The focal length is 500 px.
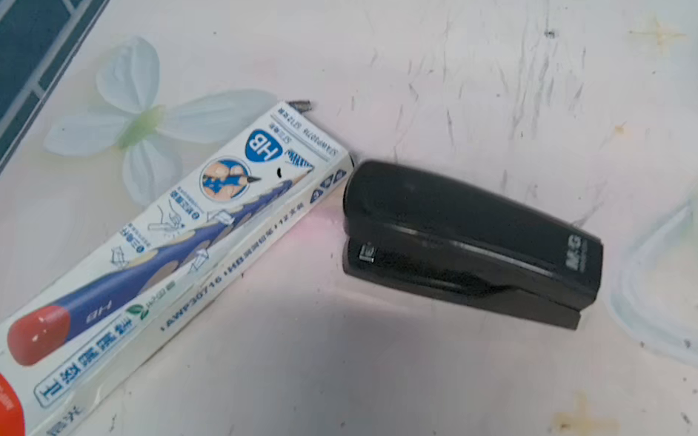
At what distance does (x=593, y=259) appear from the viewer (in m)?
0.18

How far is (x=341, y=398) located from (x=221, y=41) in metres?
0.21

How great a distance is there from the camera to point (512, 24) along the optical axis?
0.974ft

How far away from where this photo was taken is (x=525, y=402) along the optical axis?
0.18m

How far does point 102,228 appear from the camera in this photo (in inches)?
9.68

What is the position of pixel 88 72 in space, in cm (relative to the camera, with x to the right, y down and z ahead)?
(-14.4, -7.5, 30.5)

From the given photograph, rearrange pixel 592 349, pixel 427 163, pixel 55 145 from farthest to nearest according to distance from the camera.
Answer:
pixel 55 145, pixel 427 163, pixel 592 349

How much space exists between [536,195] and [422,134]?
0.07 meters

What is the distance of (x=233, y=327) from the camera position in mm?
215

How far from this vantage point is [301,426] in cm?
19.1

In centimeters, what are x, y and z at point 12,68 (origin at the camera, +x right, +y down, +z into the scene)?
(-21.8, -9.0, 36.1)

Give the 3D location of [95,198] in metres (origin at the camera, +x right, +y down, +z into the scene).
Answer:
(-0.119, -0.008, 0.256)

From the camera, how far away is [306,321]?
0.21 meters

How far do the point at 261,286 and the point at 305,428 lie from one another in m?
0.06

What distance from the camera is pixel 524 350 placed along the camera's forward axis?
195 mm

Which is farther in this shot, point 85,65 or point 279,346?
point 85,65

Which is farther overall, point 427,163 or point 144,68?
point 144,68

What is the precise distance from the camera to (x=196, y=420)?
19.7 cm

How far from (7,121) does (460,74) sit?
29.6 centimetres

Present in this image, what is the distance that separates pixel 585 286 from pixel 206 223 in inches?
6.30

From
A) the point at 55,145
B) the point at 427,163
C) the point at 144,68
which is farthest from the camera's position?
the point at 144,68

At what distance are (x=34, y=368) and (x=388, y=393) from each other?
0.447 ft

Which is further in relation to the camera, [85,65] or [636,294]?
[85,65]
